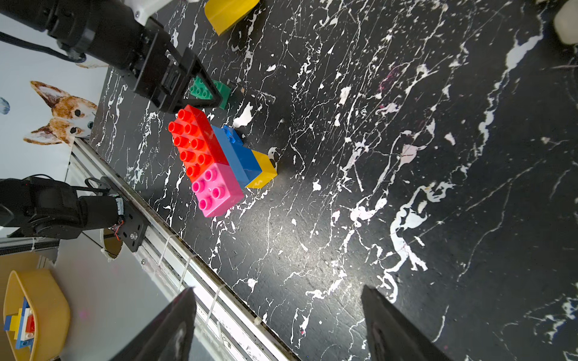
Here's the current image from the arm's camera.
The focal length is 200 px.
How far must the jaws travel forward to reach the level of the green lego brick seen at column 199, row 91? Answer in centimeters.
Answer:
Approx. 21.2 centimeters.
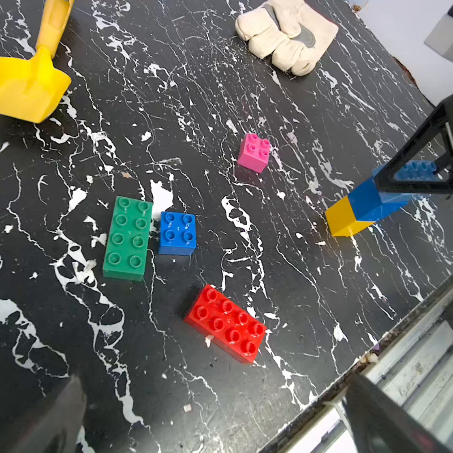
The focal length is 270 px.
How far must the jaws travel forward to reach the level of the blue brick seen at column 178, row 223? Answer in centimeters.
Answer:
Approx. 15.9 centimeters.
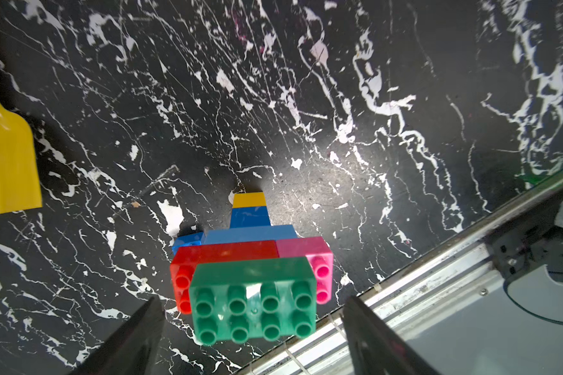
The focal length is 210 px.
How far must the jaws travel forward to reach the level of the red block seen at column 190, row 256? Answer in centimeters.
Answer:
Approx. 3.5 centimeters.
